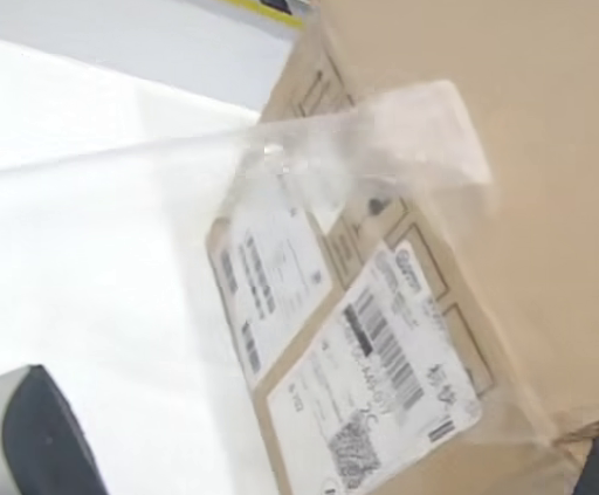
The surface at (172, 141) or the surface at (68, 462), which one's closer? The surface at (68, 462)
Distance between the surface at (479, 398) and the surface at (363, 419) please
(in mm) About 60 mm
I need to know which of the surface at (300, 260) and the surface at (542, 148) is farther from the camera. The surface at (300, 260)
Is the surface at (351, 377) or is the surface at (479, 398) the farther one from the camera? The surface at (351, 377)
